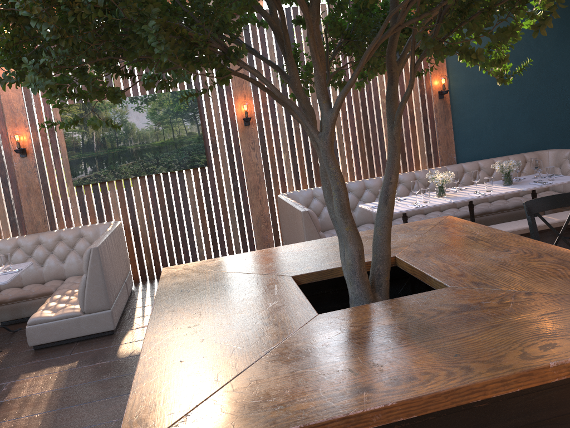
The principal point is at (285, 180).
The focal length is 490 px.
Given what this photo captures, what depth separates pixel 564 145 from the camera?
734 cm

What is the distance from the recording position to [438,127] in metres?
6.90

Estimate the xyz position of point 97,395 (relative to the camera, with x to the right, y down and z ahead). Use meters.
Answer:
(-1.33, 1.53, 3.50)

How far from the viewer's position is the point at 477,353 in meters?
1.34

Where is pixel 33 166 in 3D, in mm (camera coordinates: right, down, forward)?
(-3067, -175, 5997)

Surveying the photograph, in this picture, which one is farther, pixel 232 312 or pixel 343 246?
pixel 343 246

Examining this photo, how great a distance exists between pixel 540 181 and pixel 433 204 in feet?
4.73

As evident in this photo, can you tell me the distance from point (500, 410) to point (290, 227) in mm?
4219

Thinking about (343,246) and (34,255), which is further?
(34,255)

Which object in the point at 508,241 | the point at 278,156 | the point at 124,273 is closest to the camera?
the point at 508,241

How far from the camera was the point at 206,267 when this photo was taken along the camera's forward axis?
8.72 feet

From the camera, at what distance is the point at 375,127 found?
6747 millimetres

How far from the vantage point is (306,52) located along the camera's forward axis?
6.50 m

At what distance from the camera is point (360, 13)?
2737mm

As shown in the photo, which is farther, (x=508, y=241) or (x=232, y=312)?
(x=508, y=241)

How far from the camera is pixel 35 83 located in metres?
1.67

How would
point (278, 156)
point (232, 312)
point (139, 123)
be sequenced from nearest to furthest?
point (232, 312)
point (139, 123)
point (278, 156)

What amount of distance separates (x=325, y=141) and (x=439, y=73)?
5.52m

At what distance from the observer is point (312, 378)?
52.4 inches

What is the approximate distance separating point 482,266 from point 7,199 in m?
5.75

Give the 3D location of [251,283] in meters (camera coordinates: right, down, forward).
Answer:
(-0.15, 0.47, 2.26)

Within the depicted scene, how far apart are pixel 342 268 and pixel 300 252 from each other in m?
0.41

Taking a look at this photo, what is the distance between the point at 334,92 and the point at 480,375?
18.5 ft
